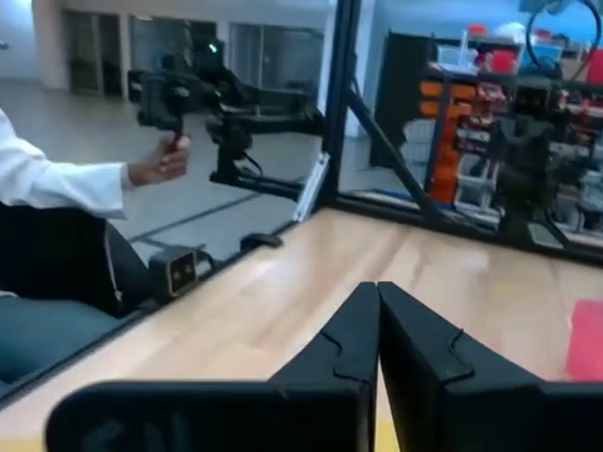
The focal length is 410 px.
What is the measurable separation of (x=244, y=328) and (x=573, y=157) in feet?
1.550

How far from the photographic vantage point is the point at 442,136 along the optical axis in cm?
242.4

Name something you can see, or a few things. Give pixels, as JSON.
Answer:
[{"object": "white sleeve", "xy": [6, 188]}]

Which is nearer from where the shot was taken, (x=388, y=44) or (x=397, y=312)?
(x=397, y=312)

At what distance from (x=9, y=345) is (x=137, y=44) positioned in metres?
4.847

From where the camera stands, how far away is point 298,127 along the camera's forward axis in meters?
0.908

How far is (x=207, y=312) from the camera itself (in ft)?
1.431

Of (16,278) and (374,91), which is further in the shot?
(374,91)

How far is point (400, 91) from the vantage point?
3.793 metres

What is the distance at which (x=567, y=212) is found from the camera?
2.027 m

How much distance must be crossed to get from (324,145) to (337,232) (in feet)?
0.618

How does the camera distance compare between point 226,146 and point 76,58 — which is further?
point 76,58

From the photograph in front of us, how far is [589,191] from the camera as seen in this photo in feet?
6.267

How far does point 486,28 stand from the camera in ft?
11.061

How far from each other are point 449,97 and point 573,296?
206.4cm

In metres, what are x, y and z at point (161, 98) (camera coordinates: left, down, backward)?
(0.236, -0.217, -0.710)

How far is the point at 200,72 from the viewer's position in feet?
2.504

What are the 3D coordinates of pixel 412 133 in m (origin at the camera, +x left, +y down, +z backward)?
(-0.731, -0.605, -2.609)
